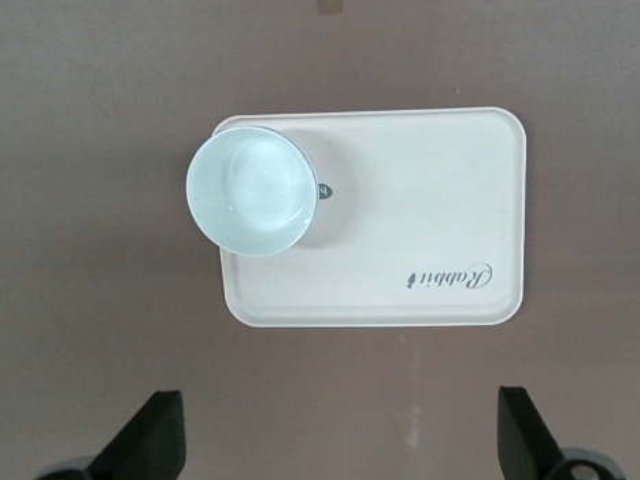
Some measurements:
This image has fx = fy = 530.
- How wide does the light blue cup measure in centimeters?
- roughly 12.0 centimeters
